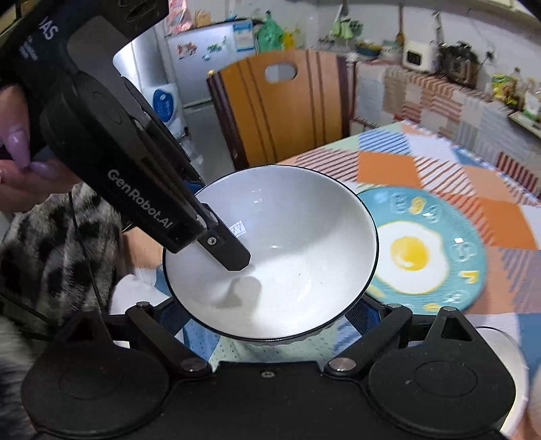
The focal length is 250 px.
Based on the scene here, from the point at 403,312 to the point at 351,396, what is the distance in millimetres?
48

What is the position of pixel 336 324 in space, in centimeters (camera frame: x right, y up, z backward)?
(7.5, -9.2, -24.7)

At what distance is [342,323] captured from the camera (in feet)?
0.811

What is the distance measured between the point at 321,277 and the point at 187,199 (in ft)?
0.276

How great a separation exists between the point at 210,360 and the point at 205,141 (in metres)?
1.315

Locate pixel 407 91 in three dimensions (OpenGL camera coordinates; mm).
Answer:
(810, 825, -1095)

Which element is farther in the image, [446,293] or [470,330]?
[446,293]

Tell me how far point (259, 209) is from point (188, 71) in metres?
1.243

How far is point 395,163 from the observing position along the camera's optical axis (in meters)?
0.440

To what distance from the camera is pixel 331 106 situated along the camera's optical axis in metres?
0.652

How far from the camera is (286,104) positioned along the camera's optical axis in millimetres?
622

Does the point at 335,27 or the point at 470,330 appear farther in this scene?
the point at 335,27

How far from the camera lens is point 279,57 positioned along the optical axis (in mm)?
547

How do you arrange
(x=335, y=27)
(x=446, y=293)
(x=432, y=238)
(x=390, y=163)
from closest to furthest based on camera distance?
(x=446, y=293)
(x=432, y=238)
(x=390, y=163)
(x=335, y=27)

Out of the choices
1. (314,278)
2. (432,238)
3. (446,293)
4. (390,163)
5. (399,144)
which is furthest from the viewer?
(399,144)

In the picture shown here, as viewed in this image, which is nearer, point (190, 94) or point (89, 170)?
point (89, 170)

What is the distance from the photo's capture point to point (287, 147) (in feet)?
2.272

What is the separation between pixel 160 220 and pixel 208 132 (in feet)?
4.469

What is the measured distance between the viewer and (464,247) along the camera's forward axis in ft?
0.796

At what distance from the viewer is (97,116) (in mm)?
60

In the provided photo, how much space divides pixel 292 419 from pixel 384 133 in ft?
2.112

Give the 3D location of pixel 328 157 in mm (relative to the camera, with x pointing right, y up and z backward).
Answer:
(125, 157, -480)

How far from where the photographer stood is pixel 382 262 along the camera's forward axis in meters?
0.264
